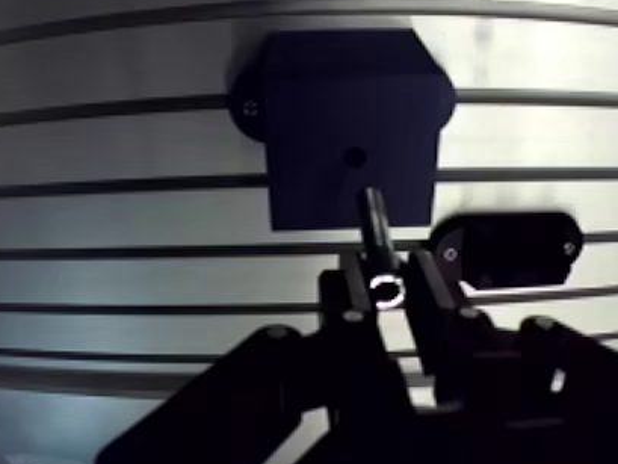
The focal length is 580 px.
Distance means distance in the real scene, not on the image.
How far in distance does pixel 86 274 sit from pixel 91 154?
9.3 cm

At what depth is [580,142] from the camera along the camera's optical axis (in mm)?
318

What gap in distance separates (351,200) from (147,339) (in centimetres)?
22.2

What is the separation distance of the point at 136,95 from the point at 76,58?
40 mm

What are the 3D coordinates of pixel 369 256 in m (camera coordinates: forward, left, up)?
(0.187, -0.019, -0.008)

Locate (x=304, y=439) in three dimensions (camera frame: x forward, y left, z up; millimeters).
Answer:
(459, 3, -171)

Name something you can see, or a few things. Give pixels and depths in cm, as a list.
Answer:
- dark-blue block (325, 86): 22.6 cm

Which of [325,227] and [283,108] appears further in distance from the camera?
[325,227]

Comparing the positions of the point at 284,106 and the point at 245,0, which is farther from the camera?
the point at 245,0

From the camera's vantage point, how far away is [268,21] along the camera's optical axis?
27.8 centimetres

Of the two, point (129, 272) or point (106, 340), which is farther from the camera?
point (106, 340)

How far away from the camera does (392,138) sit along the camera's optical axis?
240mm

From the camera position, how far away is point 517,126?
31.3 cm

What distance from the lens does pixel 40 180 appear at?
0.328m

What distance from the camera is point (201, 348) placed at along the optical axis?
412 mm

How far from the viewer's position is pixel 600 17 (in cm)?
27.8

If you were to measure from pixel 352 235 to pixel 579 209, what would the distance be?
0.150 meters

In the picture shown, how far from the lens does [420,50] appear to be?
0.249m
